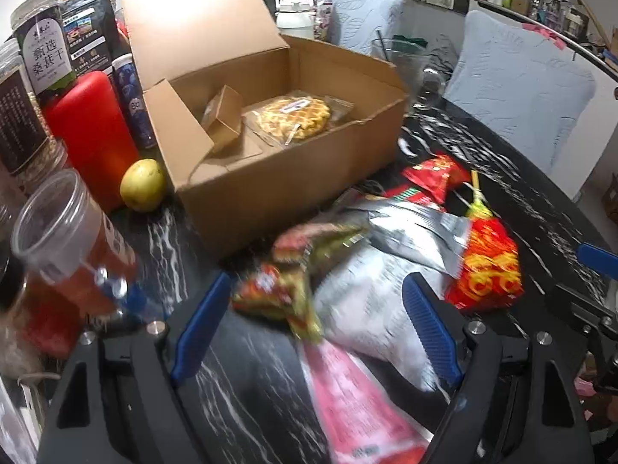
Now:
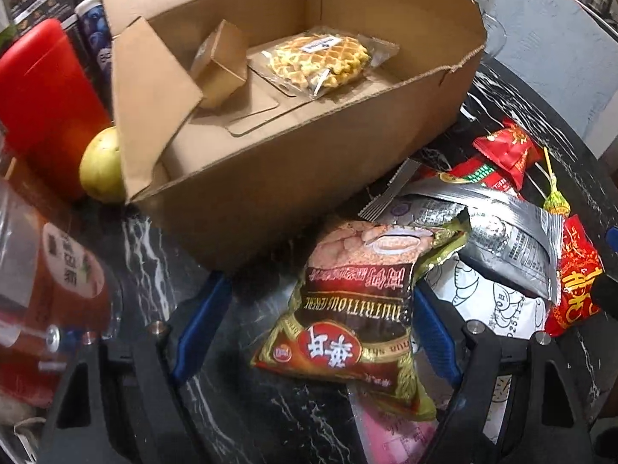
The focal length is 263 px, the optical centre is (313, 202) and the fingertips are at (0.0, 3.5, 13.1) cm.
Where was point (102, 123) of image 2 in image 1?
[135, 157]
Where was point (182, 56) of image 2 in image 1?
[195, 112]
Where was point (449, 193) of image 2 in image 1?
[369, 205]
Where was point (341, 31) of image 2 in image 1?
[312, 94]
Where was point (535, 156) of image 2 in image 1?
[461, 178]
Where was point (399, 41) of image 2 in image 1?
[353, 100]
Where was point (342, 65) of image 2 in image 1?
[308, 122]
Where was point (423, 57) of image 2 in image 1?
[369, 111]
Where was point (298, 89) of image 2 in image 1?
[277, 140]
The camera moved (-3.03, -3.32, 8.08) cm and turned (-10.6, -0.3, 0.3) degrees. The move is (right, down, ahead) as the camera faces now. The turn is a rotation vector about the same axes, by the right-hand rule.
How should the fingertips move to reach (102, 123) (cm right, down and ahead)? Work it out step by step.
Match in image 1: (135, 157)
Lens distortion: too large to triangulate
Depth ~ 16.9 cm
Right of the camera ~ -18.7 cm
Down from the camera ~ -6.9 cm
Offset = (right, down, depth) - fingertips = (-18.7, -6.9, 16.9) - (0.0, 3.5, 13.1) = (-18.7, -10.4, 3.8) cm
Between the fingers? no
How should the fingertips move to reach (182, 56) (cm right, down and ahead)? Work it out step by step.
Match in image 1: (195, 112)
Lens distortion: too large to triangulate
Depth ~ 22.6 cm
Right of the camera ~ -14.2 cm
Down from the camera ~ -15.7 cm
Offset = (right, down, depth) - fingertips = (-14.2, -15.7, 22.6) - (0.0, 3.5, 13.1) = (-14.2, -19.2, 9.5) cm
Between the fingers? no
